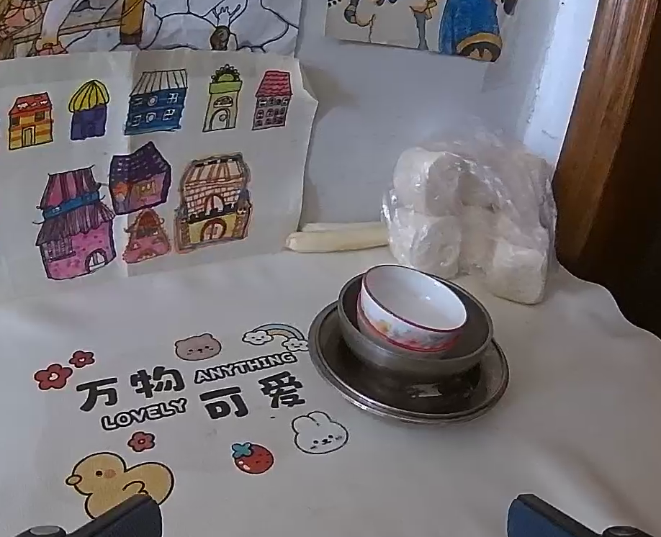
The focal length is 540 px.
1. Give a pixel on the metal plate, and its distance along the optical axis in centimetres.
column 410, row 396, 38.2 centimeters
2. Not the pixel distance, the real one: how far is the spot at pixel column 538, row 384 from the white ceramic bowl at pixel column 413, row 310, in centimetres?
14.9 centimeters
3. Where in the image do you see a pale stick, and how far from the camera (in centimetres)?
column 340, row 236, 60.6 centimeters
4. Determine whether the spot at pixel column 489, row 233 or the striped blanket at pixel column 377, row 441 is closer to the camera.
Striped blanket not visible
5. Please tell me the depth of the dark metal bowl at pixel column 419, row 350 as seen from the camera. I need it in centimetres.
39.0 centimeters
